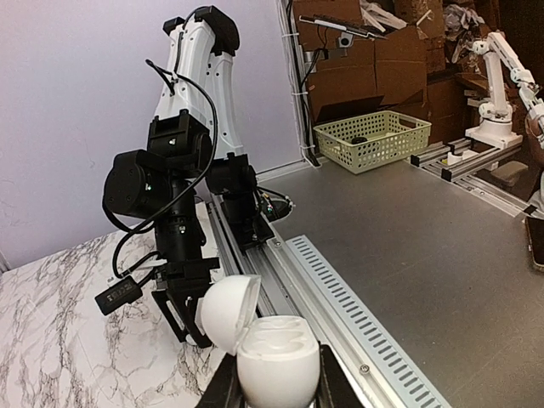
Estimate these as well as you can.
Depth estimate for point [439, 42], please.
approx. 2.178 m
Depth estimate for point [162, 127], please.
approx. 0.346 m
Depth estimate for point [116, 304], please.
approx. 0.269 m
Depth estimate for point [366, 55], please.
approx. 1.947 m
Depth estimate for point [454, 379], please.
approx. 0.235 m
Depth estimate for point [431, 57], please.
approx. 2.212 m
